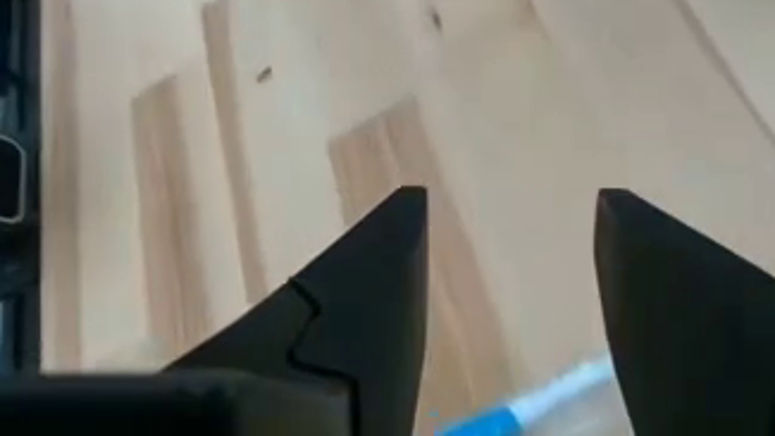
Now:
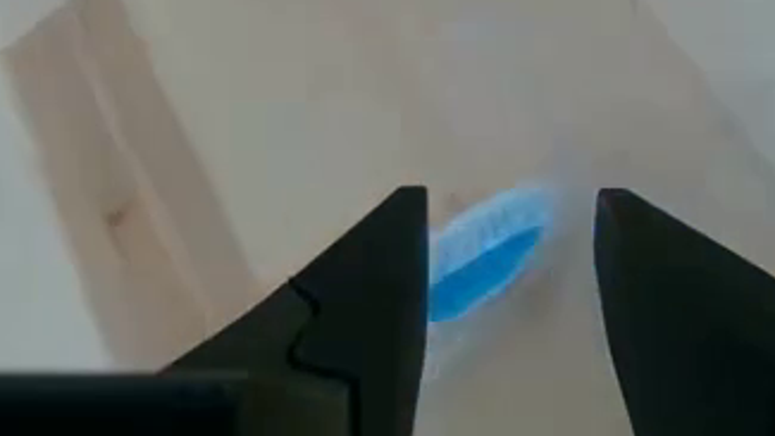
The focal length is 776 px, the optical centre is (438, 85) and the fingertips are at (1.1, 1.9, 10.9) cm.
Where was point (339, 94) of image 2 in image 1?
[577, 212]
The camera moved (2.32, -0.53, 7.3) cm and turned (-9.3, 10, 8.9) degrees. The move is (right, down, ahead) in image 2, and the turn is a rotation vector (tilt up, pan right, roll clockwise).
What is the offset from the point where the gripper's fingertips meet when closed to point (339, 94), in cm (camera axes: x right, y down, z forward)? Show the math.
Same point in image 1: (577, 212)
Lens distortion: small
With the camera's turn undone = (577, 212) rotated by (9.3, -10, -8.9) degrees = (447, 72)
Disparity in x = 447 - 339 = 108 px
Pixels from centre = 447 - 438 = 9 px
Depth = (focal length * move right - pixels from centre * move ahead) / disparity = (776 * 2.32 - 9 * 7.3) / 108 = (1800.32 - 65.7) / 108 = 1734.62 / 108 = 16.1 cm
Right of the camera = (x - centre x) * depth / focal length = (339 - 438) * 16.1 / 776 = -2.1 cm
Down from the camera = (y - centre y) * depth / focal length = (94 - 85) * 16.1 / 776 = 0.2 cm
Offset = (right, down, depth) - fingertips = (-2.1, 0.2, 16.1) - (1.1, 1.9, 10.9) = (-3.2, -1.7, 5.2) cm
Would closing now pinch that exact spot? no
